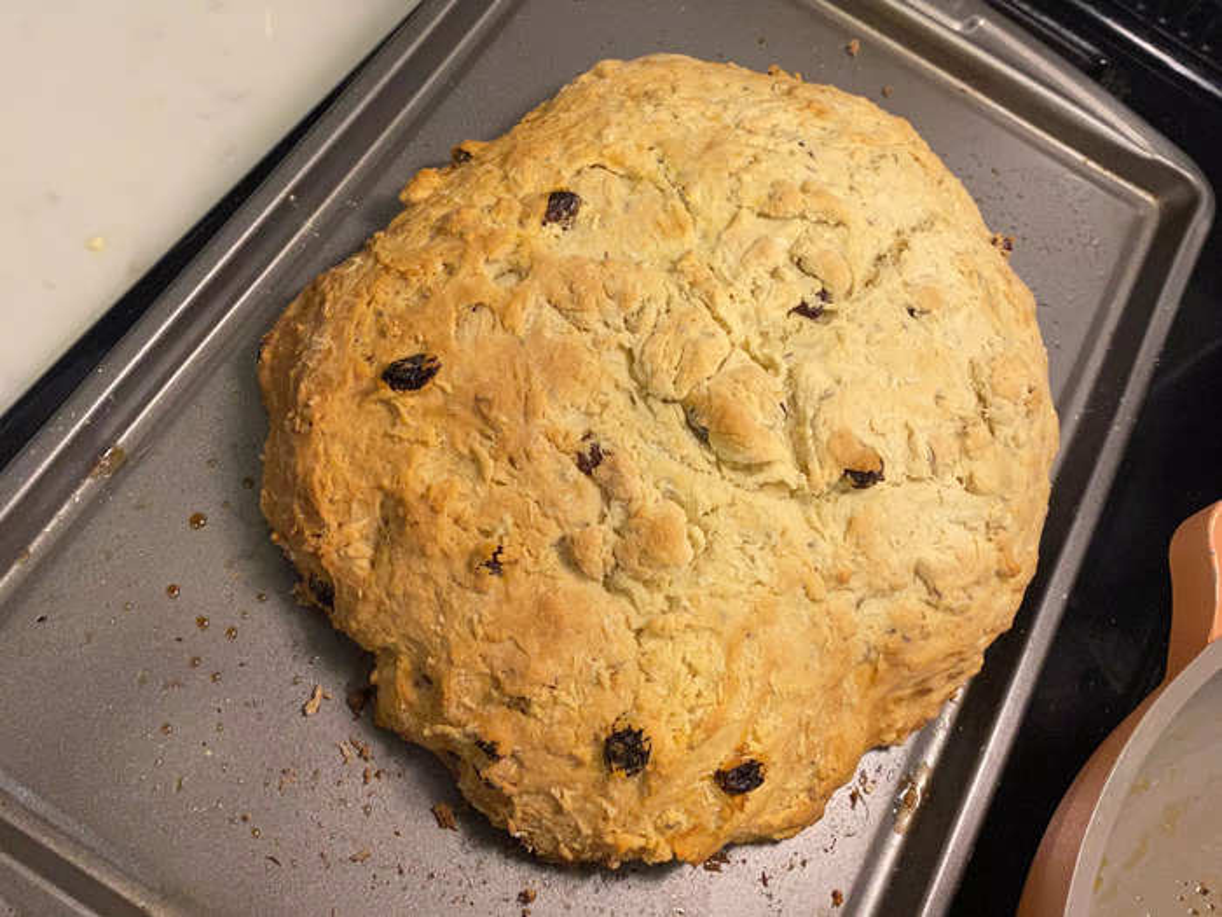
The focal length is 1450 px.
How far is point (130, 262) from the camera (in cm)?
56.0
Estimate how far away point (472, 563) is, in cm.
43.7
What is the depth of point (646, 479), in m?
0.438
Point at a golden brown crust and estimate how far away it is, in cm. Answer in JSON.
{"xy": [665, 455], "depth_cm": 44.1}
